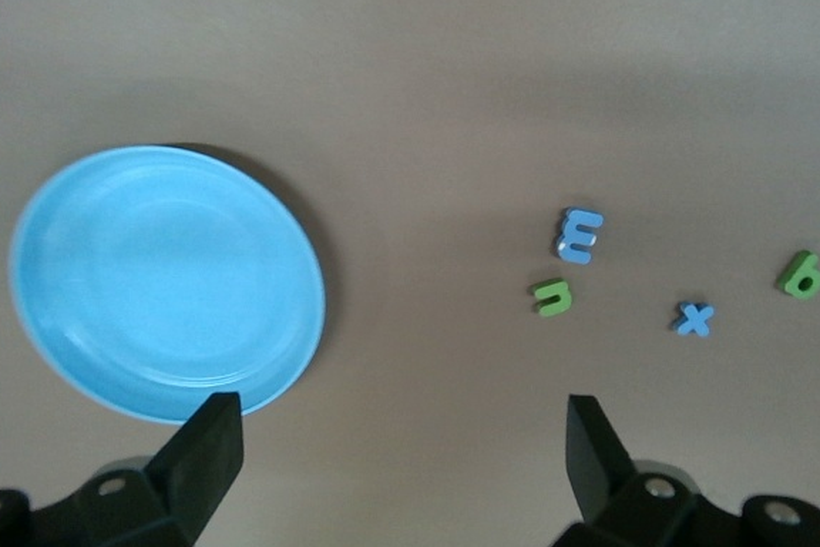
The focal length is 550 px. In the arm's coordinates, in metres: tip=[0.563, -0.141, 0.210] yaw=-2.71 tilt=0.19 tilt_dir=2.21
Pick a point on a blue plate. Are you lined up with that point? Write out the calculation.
Blue plate: at (167, 281)
Going straight down, the gripper lands at: (410, 222)
Offset right in the picture ≈ -0.168 m
Offset up in the picture ≈ -0.036 m
Picture right, in the arm's axes = (cos(yaw), sin(yaw)) = (cos(-2.71), sin(-2.71)) = (-0.908, -0.418)
Picture up, in the arm's axes = (-sin(yaw), cos(yaw)) = (0.418, -0.908)
Move = offset right × picture right + offset up × picture up = -0.168 × (-0.908, -0.418) + (-0.036) × (0.418, -0.908) = (0.137, 0.103) m
Target = tip + move = (0.563, -0.141) + (0.137, 0.103) = (0.700, -0.038) m
Distance to move = √(0.137² + 0.103²) = 0.171 m
Lined up (within 0.02 m)? 0.171 ≥ 0.02, so no
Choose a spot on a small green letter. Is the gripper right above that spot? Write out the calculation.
Small green letter: at (799, 281)
Going straight down, the gripper lands at: (410, 222)
Offset right in the picture ≈ 0.275 m
Offset up in the picture ≈ -0.048 m
Picture right, in the arm's axes = (cos(yaw), sin(yaw)) = (cos(-2.71), sin(-2.71)) = (-0.908, -0.418)
Picture up, in the arm's axes = (-sin(yaw), cos(yaw)) = (0.418, -0.908)
Move = offset right × picture right + offset up × picture up = 0.275 × (-0.908, -0.418) + (-0.048) × (0.418, -0.908) = (-0.270, -0.071) m
Target = tip + move = (0.563, -0.141) + (-0.270, -0.071) = (0.293, -0.212) m
Distance to move = √((-0.270)² + (-0.071)²) = 0.279 m
Lined up (within 0.02 m)? 0.279 ≥ 0.02, so no
